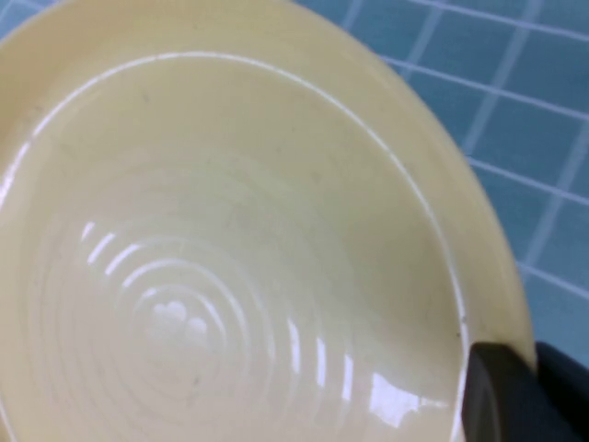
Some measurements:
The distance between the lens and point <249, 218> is 16 cm.
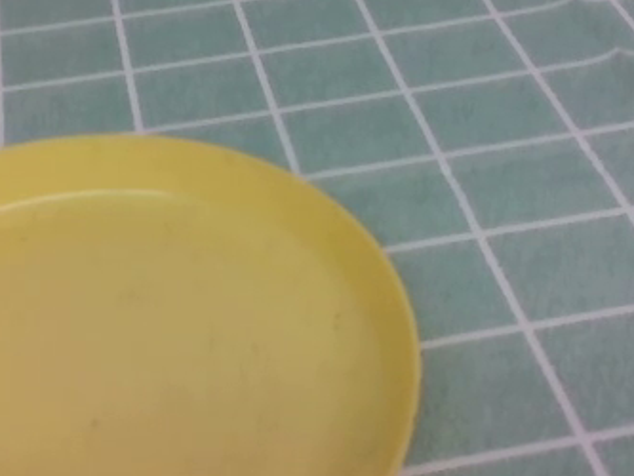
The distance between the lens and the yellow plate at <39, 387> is 33 cm.
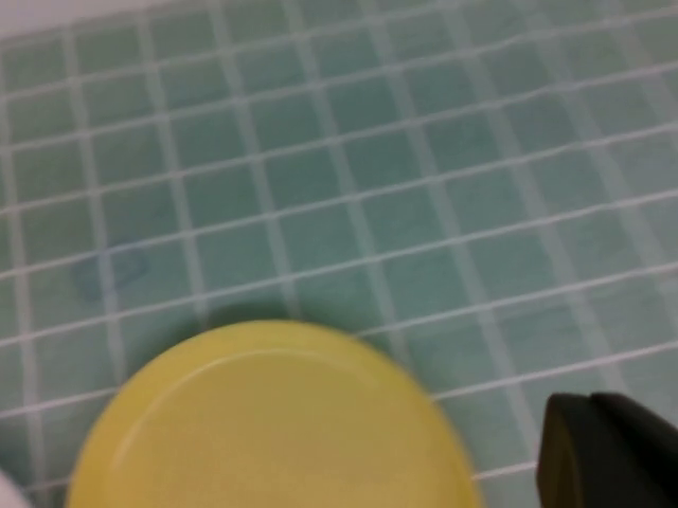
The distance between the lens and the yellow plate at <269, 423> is 35 cm.
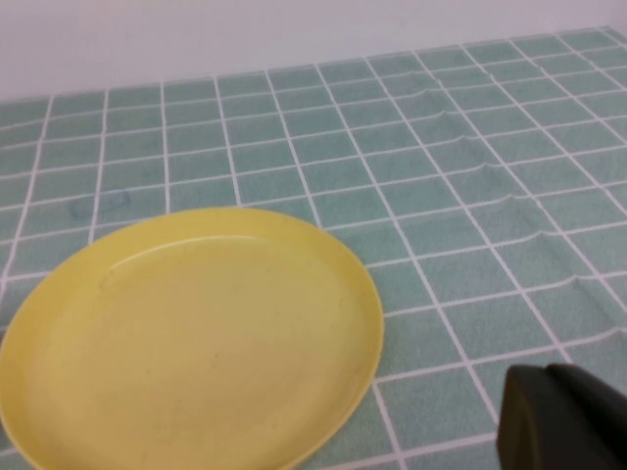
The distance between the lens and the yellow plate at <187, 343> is 33 cm.
